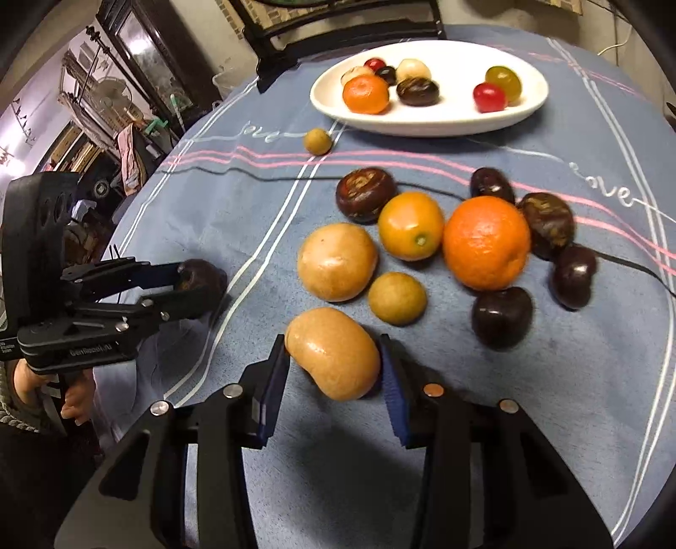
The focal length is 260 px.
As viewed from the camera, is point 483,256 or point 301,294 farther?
point 301,294

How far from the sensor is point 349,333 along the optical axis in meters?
0.101

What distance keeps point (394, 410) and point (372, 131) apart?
0.199m

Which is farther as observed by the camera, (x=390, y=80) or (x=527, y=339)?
(x=390, y=80)

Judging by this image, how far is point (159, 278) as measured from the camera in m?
0.172

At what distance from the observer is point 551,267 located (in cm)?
11.0

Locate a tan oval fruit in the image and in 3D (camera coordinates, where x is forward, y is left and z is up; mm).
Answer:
(334, 355), at (95, 0, -30)

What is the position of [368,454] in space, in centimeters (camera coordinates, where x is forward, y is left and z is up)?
(10.3, -1.6, -8.6)

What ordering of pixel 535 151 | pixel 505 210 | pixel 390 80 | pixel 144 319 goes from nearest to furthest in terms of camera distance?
1. pixel 505 210
2. pixel 144 319
3. pixel 535 151
4. pixel 390 80

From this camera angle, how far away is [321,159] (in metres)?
0.218

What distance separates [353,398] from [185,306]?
11.4 centimetres

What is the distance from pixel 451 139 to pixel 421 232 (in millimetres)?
121

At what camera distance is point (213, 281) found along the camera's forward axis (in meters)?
0.166

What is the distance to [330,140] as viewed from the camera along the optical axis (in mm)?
214

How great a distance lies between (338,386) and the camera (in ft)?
0.308

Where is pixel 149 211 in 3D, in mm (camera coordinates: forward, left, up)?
(318, 288, 100)

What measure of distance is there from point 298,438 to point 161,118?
2.085 m

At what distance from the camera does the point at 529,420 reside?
0.053 meters
